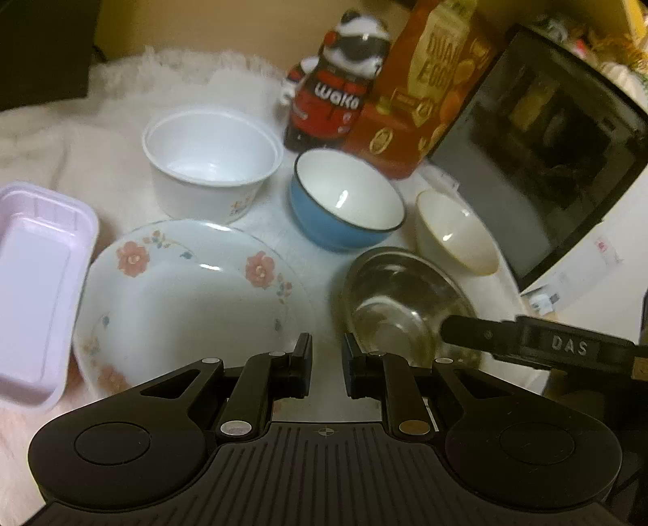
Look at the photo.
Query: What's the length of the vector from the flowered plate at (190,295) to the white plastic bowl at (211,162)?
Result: 0.202 m
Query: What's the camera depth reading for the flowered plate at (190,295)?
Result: 0.237 m
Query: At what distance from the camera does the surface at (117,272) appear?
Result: 0.200 m
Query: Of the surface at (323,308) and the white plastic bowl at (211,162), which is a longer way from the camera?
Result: the white plastic bowl at (211,162)
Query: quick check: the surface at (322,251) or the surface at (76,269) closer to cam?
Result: the surface at (76,269)
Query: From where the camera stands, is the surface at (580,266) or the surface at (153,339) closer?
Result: the surface at (153,339)
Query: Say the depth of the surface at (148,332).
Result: 0.202 m
